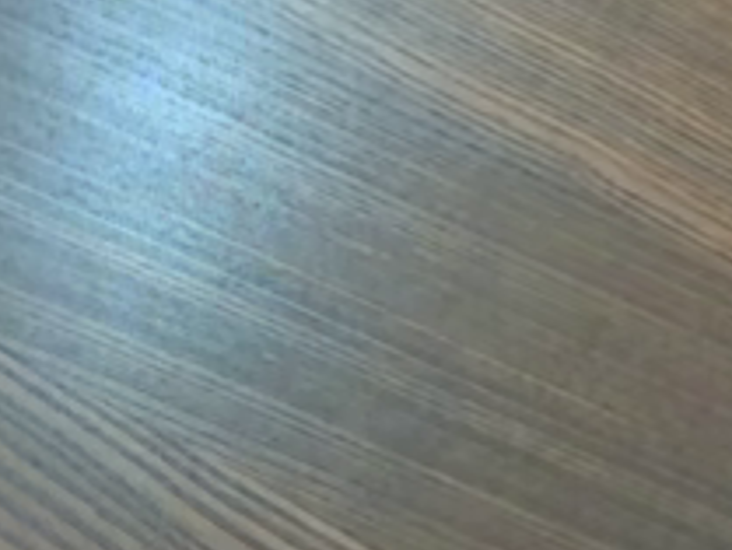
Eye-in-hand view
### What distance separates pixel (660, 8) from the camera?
Roughly 33.9 centimetres

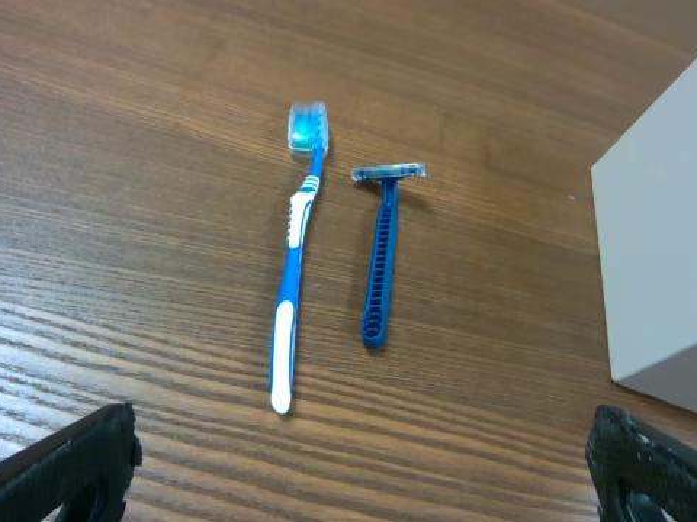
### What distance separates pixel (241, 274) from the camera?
Roughly 23.2 centimetres

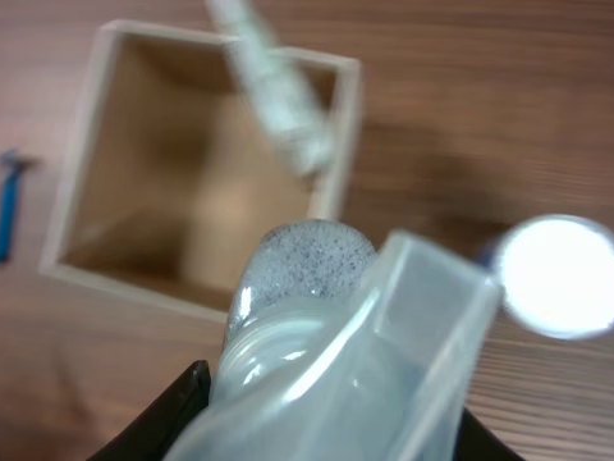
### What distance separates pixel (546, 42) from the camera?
Roughly 35.4 centimetres

